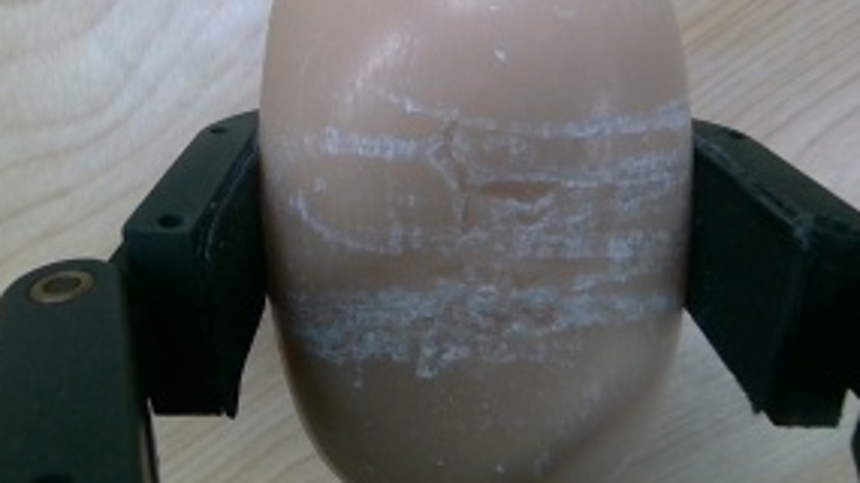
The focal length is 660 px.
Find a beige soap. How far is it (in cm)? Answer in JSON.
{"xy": [475, 113], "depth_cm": 6.6}
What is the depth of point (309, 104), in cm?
7.0
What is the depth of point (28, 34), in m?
0.127
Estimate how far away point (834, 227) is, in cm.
6.3
